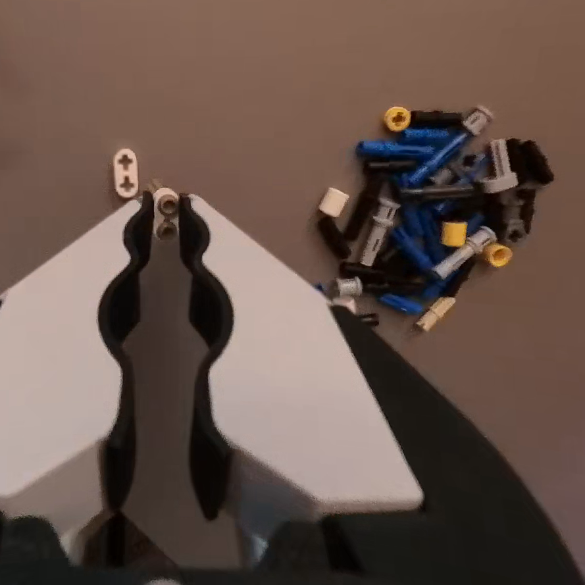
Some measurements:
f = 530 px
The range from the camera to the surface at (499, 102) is 7.6 inches.
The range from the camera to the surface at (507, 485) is 3.0 inches.
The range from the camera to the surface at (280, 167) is 7.1 inches.
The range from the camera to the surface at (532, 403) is 9.9 inches.
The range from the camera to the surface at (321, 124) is 7.0 inches.
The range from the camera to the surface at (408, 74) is 7.1 inches.
